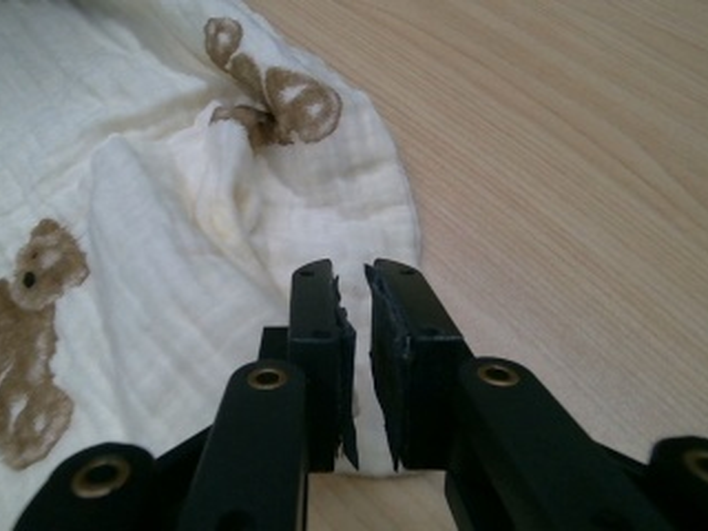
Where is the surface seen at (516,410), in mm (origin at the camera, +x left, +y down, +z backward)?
(-21, 19, -64)

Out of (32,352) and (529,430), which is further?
(32,352)

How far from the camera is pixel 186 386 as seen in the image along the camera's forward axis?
110 millimetres

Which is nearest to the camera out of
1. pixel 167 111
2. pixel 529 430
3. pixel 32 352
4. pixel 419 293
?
pixel 529 430

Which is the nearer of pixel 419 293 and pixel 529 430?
pixel 529 430

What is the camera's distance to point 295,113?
6.62 inches

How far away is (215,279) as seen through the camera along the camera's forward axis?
0.133m

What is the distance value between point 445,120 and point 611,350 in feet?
0.335

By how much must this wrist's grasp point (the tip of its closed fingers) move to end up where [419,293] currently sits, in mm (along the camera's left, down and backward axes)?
(-13, -2, 25)

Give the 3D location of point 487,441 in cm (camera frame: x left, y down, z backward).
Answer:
(-1.6, 2.2, -6.1)

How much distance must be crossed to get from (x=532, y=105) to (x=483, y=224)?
2.51 inches

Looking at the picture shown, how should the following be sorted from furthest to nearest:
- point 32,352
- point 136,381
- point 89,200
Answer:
point 89,200
point 32,352
point 136,381

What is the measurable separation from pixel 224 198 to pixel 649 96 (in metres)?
0.173

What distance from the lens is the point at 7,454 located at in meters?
0.128

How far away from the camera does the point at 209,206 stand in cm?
16.1

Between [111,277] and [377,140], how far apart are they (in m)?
0.101

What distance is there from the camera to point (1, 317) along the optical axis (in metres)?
0.147

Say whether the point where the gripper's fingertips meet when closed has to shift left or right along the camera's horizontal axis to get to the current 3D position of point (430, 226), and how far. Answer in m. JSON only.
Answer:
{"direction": "right", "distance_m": 0.027}

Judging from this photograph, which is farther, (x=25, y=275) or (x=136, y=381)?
(x=25, y=275)

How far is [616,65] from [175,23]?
0.189m

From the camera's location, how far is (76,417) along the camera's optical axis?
13.3cm

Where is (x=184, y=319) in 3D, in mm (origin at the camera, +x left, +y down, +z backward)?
(45, 14, -124)

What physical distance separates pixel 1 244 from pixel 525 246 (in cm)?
18.2

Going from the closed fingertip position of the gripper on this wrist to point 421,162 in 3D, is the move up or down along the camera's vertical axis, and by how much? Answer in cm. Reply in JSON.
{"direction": "up", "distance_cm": 4.5}

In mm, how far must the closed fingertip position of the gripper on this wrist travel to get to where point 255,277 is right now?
39

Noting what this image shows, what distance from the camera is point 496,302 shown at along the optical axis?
0.156 meters

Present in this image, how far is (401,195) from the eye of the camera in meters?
0.168
